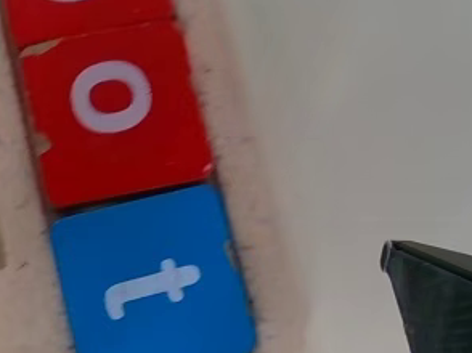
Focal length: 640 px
**In a selfie-style mirrored version of this photo, is the letter blocks on the left side?**
No.

**The letter blocks gets reached by a sideways scan starting at the image centre if the scan goes which way, right or left?**
Left.

